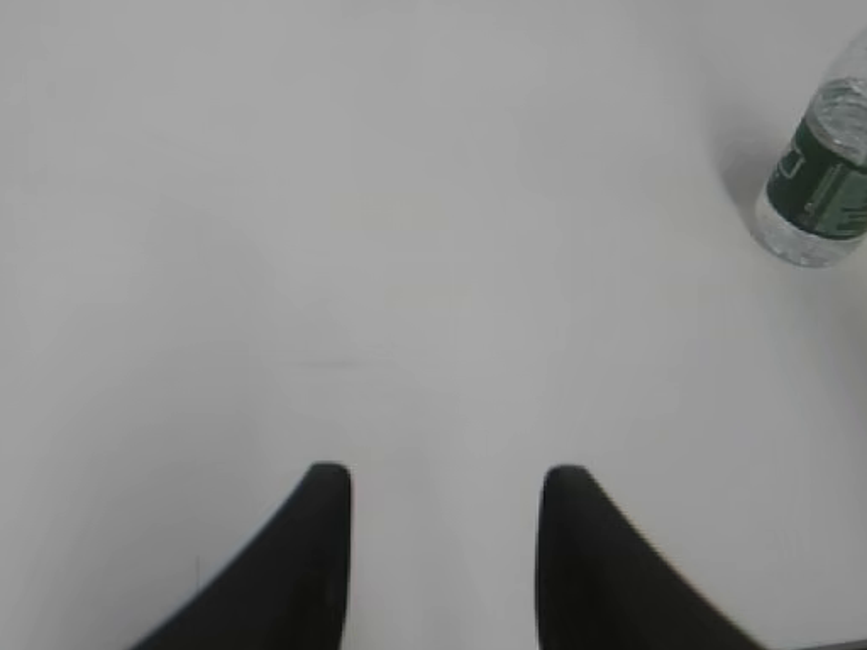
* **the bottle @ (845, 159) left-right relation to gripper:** Right
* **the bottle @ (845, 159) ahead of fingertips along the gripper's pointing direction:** 30.1cm
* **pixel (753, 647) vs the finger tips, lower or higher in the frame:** Lower
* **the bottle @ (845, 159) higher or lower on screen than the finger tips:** Higher
